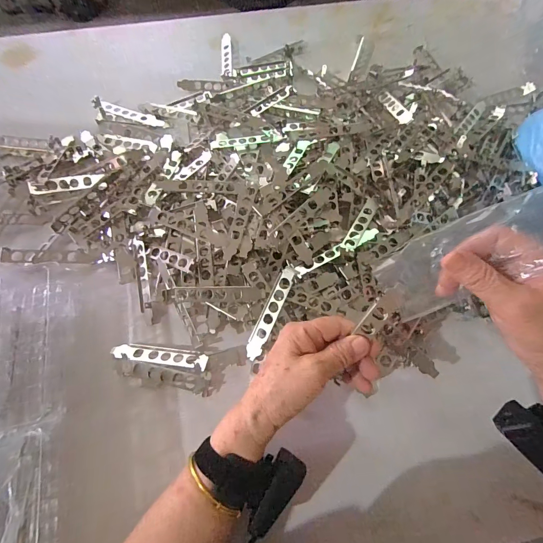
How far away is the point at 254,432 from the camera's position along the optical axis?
27.6cm

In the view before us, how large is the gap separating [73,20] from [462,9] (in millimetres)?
2366

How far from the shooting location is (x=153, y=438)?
353mm

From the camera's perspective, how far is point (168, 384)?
1.214ft

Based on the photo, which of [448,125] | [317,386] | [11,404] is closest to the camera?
[317,386]

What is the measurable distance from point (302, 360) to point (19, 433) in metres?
0.277

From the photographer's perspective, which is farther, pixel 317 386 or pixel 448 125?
pixel 448 125

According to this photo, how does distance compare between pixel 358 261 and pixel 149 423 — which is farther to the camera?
pixel 358 261

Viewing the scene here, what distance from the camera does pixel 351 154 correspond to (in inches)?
18.34

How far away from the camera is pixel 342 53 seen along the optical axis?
612mm

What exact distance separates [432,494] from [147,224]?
0.467 meters

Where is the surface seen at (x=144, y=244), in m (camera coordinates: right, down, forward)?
(-0.168, -0.035, 0.420)

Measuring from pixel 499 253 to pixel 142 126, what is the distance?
52.8 cm

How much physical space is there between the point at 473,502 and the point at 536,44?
0.714m

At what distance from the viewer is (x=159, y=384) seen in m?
0.369

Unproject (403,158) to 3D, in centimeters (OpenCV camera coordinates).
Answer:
(19.0, -16.3, 45.7)

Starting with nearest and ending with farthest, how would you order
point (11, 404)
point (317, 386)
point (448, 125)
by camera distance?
point (317, 386)
point (11, 404)
point (448, 125)

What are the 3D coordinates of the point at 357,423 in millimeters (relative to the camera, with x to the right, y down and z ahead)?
(98, 172, 361)

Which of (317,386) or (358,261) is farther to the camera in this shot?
(358,261)

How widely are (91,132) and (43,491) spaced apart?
492 mm

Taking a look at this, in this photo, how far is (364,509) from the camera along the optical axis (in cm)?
33.2

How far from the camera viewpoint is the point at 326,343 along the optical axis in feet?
1.018

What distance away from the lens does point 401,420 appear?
369 mm
